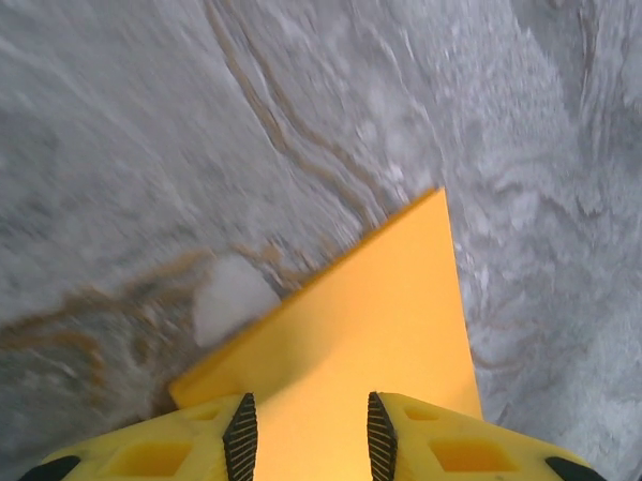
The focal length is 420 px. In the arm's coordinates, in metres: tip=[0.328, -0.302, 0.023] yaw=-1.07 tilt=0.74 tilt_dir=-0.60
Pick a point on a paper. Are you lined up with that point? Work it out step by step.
Paper: pixel (373, 320)
Spot straight below the gripper: (281, 398)
Gap right in the image ~ 0.031 m
Gap up in the image ~ 0.014 m
Image right, in the arm's axes = (cos(yaw), sin(yaw)) = (cos(-1.07), sin(-1.07)) = (0.480, -0.877)
Image up, in the arm's axes = (-sin(yaw), cos(yaw)) = (0.877, 0.480)
Move = gap right * image right + gap up * image up = 0.031 * (0.480, -0.877) + 0.014 * (0.877, 0.480) = (0.027, -0.020) m
Target = tip + move = (0.328, -0.302) + (0.027, -0.020) = (0.355, -0.322) m
Length of the move = sqrt(0.027**2 + (-0.020)**2) = 0.034 m
Lined up (within 0.02 m)? 0.034 >= 0.02, so no
